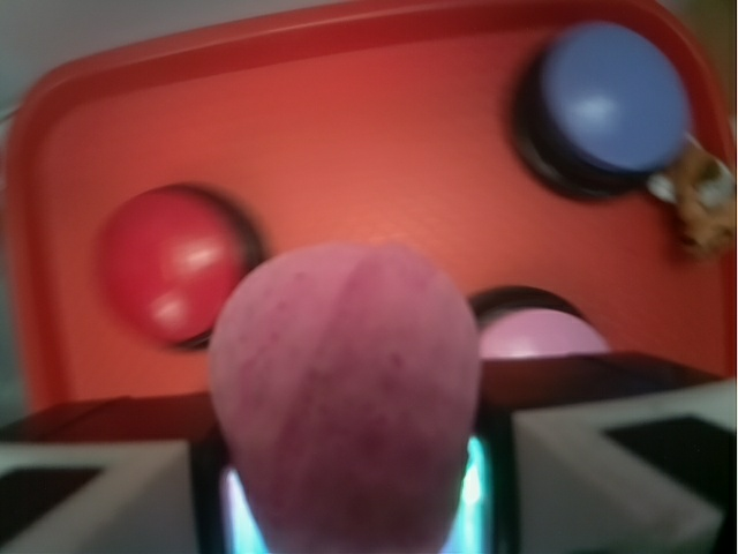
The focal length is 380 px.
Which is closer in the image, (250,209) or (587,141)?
(587,141)

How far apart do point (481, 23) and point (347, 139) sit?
0.305ft

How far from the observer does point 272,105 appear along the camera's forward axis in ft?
0.659

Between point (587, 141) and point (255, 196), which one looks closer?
point (587, 141)

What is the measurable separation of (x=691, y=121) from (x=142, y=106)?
0.304 meters

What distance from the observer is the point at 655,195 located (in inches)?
7.48

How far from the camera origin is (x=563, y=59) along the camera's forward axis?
0.156 meters

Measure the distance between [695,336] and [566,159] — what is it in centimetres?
12.5

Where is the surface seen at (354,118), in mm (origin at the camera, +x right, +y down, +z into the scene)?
(2, -86, 198)

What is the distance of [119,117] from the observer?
206 millimetres

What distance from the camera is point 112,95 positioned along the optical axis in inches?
8.09

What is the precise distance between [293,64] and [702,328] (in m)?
0.266

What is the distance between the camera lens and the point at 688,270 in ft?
0.627

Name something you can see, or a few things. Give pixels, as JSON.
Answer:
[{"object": "pink ball", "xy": [345, 398]}]

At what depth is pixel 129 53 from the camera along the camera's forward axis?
198mm

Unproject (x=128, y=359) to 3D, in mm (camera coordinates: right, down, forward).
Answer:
(-124, 43, 208)

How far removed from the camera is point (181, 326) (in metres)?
0.175
